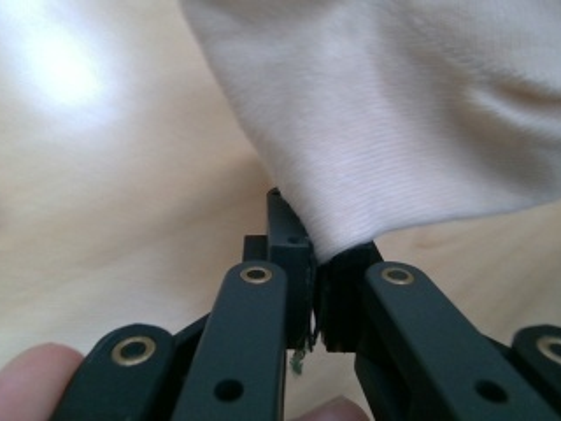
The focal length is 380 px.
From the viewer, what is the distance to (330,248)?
8.7 cm

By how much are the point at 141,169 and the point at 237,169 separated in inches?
1.65

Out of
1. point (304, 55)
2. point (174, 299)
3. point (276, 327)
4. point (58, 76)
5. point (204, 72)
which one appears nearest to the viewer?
point (276, 327)

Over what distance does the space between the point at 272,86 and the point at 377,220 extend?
3.9 centimetres

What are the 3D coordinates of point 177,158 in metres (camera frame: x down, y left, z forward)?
(-0.023, 0.046, 0.168)

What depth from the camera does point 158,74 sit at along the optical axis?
203 millimetres

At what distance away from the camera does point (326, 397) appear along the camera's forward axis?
0.119 metres

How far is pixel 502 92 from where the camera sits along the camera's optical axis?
0.079 metres

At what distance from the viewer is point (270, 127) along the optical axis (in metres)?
0.091

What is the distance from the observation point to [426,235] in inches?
6.75

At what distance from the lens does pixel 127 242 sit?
136mm

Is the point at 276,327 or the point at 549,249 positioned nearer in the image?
the point at 276,327

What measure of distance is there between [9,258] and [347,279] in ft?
0.369

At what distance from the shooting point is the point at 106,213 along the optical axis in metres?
0.142

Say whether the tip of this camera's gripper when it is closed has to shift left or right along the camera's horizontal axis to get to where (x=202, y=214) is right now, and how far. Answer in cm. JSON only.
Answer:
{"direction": "left", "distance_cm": 3.7}

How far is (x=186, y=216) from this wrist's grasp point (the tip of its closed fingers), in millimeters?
57

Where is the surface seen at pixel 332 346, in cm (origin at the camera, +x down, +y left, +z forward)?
(3.1, -1.2, 8.9)

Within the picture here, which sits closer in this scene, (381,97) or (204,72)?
(381,97)

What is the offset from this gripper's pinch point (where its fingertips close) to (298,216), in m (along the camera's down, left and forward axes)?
(-0.005, 0.001, -0.020)

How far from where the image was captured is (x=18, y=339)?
10.8cm

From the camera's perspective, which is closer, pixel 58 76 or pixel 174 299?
pixel 174 299

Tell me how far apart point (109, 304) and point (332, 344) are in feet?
0.247

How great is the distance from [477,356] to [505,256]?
5.51 inches

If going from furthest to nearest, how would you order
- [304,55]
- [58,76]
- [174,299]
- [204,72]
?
[204,72], [58,76], [174,299], [304,55]

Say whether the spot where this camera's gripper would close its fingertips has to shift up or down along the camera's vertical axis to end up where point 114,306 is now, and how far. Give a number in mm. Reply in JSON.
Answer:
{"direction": "down", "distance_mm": 25}

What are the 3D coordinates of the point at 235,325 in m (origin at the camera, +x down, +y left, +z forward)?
(0.019, 0.007, 0.061)
